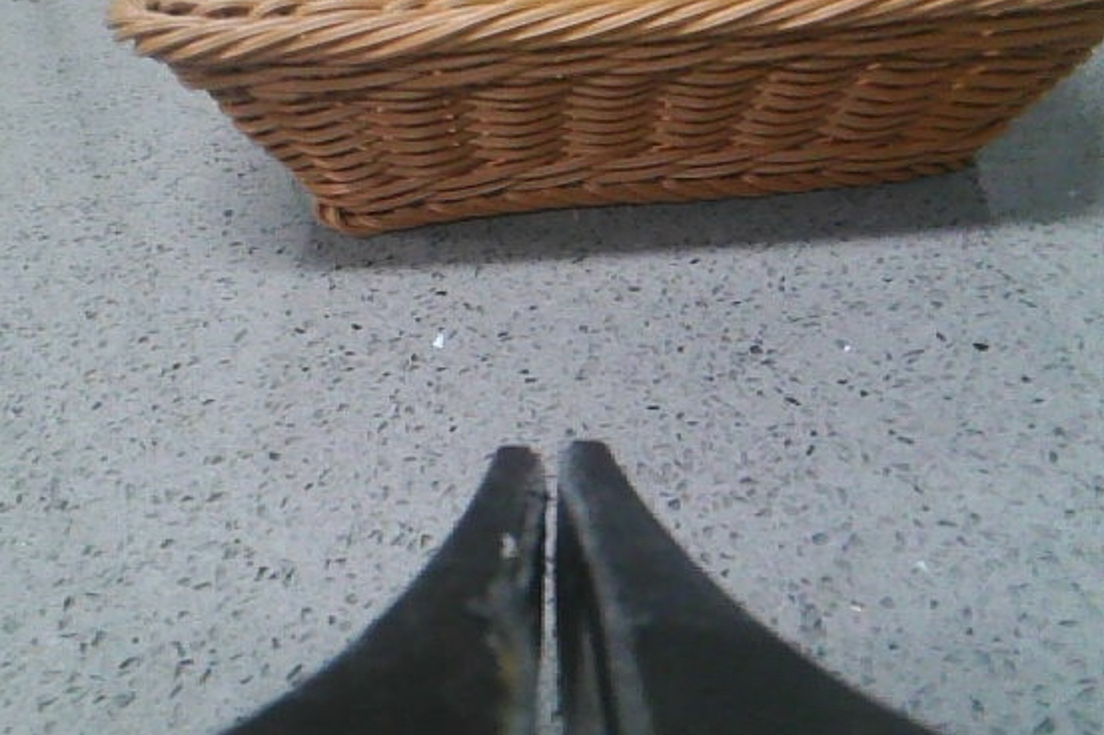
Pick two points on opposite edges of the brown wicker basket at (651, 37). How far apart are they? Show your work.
True size: about 20.7 cm
Endpoints: (122, 37), (1101, 37)
Size in the image = 1101 - 122 = 979 px
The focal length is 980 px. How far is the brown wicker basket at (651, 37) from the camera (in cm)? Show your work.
Depth = focal length * true size / size in the image = 980 * 20.7 / 979 = 20.7 cm
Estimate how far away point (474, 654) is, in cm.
6.7
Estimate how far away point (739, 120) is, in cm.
23.0
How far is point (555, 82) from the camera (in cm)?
21.5
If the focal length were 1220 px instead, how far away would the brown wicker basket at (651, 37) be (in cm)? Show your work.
Depth = focal length * true size / size in the image = 1220 * 20.7 / 979 = 25.8 cm
